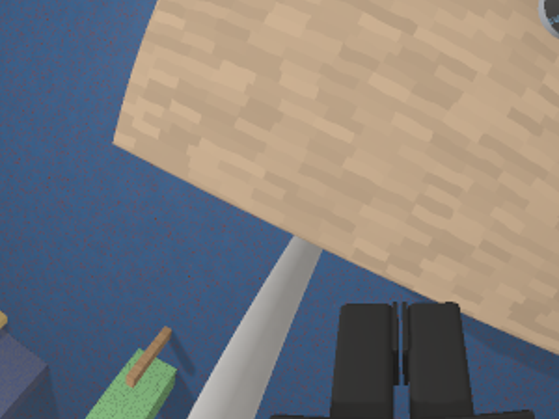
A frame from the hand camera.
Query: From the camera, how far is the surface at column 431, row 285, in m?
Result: Approximately 0.325 m.
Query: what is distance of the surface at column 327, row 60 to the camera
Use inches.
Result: Approximately 11.5 in.
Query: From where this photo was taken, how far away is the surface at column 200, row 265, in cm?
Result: Approximately 152.8 cm.
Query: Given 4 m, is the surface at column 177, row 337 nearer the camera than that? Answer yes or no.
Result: Yes.
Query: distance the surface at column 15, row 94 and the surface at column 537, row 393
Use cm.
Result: Approximately 270.5 cm.
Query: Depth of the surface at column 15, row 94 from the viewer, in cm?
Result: Approximately 156.3 cm.
